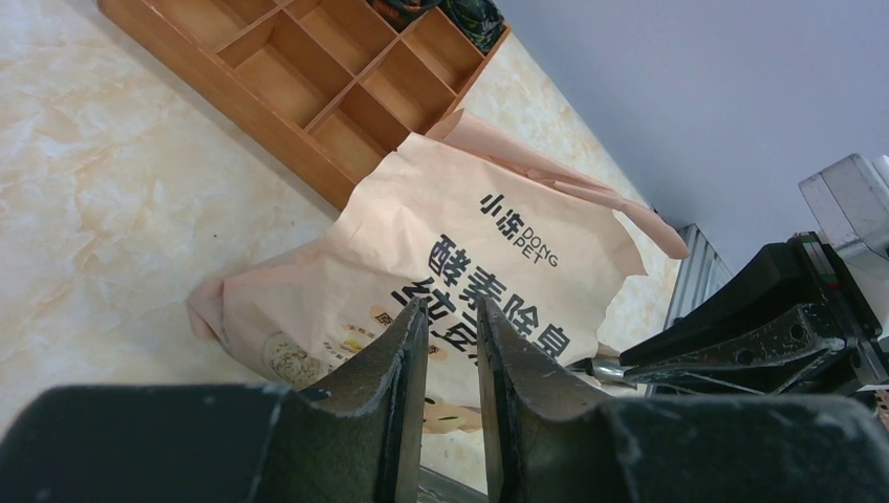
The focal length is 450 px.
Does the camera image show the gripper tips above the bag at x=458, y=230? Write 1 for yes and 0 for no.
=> 0
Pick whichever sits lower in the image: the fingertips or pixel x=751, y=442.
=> pixel x=751, y=442
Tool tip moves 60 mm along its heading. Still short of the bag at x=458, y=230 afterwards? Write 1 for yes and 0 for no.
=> 1
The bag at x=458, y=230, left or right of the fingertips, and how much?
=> right 3 mm
